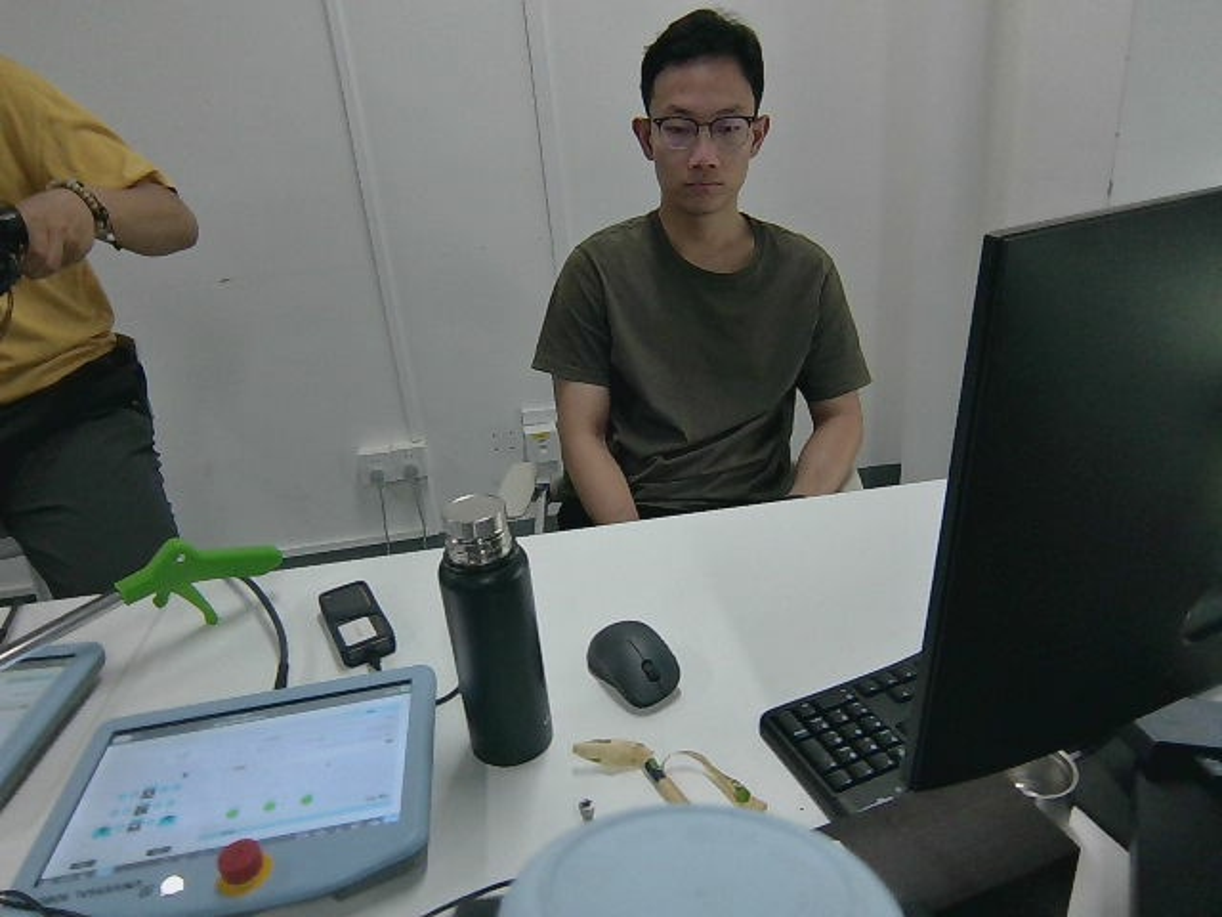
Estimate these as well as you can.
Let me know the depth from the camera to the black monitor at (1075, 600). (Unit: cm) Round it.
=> ~46 cm
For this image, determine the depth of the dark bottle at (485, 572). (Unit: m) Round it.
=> ~0.66 m
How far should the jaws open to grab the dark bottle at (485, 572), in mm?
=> ~65 mm
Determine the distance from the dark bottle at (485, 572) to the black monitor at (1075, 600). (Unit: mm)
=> ~393 mm
